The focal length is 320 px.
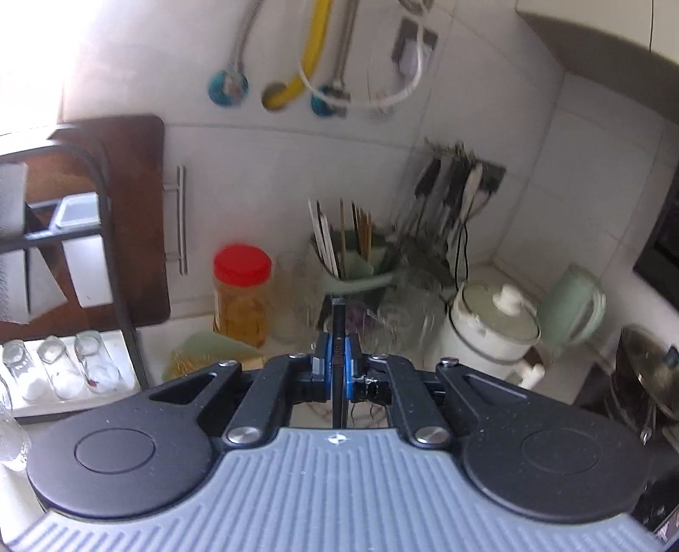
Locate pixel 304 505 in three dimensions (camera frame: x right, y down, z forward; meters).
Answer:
(-0.006, 0.039, 0.041)

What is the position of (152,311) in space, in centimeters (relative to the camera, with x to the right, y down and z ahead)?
(-27.3, 6.5, 40.8)

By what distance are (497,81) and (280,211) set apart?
24.29 inches

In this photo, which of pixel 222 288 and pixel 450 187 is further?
pixel 450 187

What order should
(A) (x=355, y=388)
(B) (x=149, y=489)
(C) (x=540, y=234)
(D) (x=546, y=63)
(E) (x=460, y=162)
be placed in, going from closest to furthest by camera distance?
(B) (x=149, y=489), (A) (x=355, y=388), (E) (x=460, y=162), (D) (x=546, y=63), (C) (x=540, y=234)

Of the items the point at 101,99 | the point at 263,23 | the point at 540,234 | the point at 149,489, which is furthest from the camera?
the point at 540,234

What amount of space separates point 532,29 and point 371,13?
0.56m

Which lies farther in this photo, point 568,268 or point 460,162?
point 568,268

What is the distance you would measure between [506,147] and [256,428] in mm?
962

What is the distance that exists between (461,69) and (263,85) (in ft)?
1.42

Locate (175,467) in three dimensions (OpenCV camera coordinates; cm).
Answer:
(-3.1, 3.7, 4.5)

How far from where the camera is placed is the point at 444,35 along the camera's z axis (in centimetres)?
47.8

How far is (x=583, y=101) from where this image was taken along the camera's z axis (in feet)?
2.38

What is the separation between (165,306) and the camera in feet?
1.37

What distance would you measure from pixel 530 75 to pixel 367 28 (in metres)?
0.58

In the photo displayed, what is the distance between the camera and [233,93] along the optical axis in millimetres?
362

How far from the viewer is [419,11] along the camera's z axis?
339 millimetres

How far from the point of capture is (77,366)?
33.7 cm

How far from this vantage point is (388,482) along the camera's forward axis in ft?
0.15

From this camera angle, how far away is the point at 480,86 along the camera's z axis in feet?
1.98

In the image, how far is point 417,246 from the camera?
0.70 metres

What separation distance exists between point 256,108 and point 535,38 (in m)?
0.81

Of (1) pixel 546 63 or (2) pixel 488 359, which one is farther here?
(1) pixel 546 63
